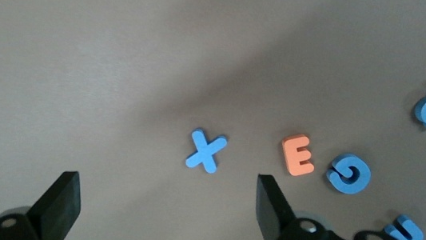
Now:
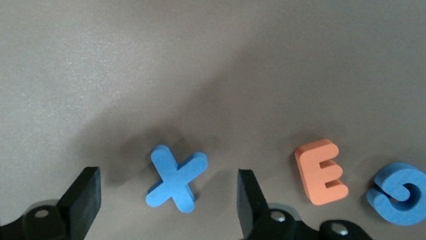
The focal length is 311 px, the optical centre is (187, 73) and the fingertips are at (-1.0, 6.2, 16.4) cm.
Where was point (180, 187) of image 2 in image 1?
[208, 156]
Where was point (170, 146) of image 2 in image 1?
[204, 129]
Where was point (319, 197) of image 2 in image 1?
[295, 170]
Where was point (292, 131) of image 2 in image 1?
[281, 127]
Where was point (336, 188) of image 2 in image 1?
[306, 165]
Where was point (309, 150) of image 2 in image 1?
[291, 139]
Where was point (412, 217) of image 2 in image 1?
[353, 188]
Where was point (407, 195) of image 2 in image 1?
[351, 174]
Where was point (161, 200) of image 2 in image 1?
[195, 163]
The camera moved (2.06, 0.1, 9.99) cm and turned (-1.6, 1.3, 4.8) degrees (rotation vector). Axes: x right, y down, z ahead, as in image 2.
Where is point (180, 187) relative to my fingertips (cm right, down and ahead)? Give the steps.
Same point in image 1: (208, 156)
Lens distortion: small
Without the rotation = (208, 156) rotated by (1.6, -1.3, -4.8) degrees = (207, 145)
Disparity in y = 145 - 187 = -42 px
Pixels from centre = 145 - 73 = 72 px
Depth = (focal length * move down - pixels from centre * move ahead) / disparity = (311 * 0.1 - 72 * 9.99) / (-42) = (31.1 - 719.28) / (-42) = -688.18 / (-42) = 16.4 cm
Right of the camera = (x - centre x) * depth / focal length = (180 - 187) * 16.4 / 311 = -0.4 cm
Down from the camera = (y - centre y) * depth / focal length = (187 - 73) * 16.4 / 311 = 6.0 cm
Offset = (right, down, depth) - fingertips = (-0.4, 6.0, 16.4) - (-1.0, 6.2, 16.4) = (0.6, -0.2, 0.0) cm
Would closing now pinch that exact spot? yes
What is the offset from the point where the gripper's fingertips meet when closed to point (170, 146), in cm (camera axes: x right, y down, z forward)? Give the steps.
Same point in image 1: (204, 129)
Lens distortion: small
Without the rotation = (204, 129) rotated by (1.6, -1.3, -4.8) degrees = (201, 119)
Disparity in x = 201 - 170 = 31 px
Pixels from centre = 201 - 187 = 14 px
Depth = (focal length * move right - pixels from centre * move ahead) / disparity = (311 * 2.06 - 14 * 9.99) / 31 = (640.66 - 139.86) / 31 = 500.8 / 31 = 16.2 cm
Right of the camera = (x - centre x) * depth / focal length = (170 - 187) * 16.2 / 311 = -0.9 cm
Down from the camera = (y - centre y) * depth / focal length = (146 - 73) * 16.2 / 311 = 3.8 cm
Offset = (right, down, depth) - fingertips = (-0.9, 3.8, 16.2) - (-1.0, 6.2, 16.4) = (0.1, -2.4, -0.2) cm
Would closing now pinch that exact spot? no
